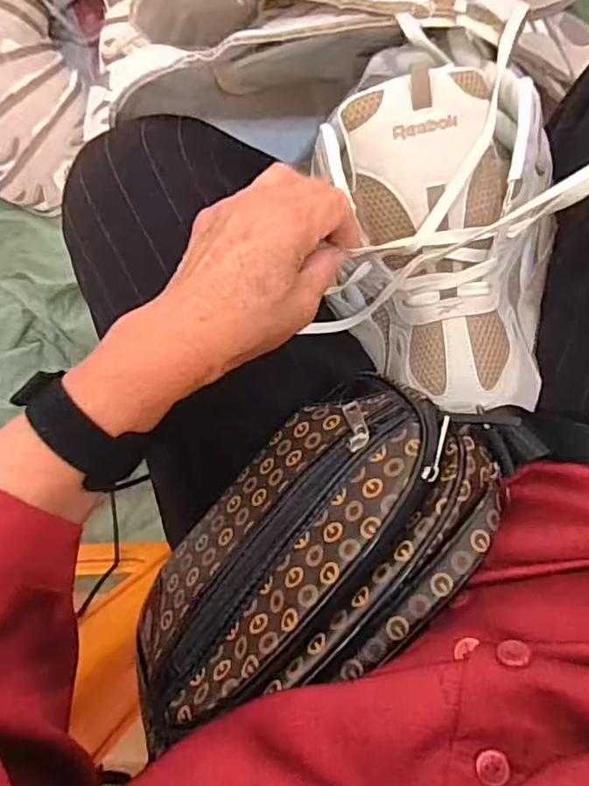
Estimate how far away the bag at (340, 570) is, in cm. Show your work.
Opposite edges: (448, 415), (149, 759)
Physical size ≈ 24.1 cm
Size in pixels = √((448 - 149)² + (759 - 415)²) = 456 px
Focal length ≈ 610 px
Depth = focal length × physical size / size in pixels = 610 × 24.1 / 456 = 32.2 cm
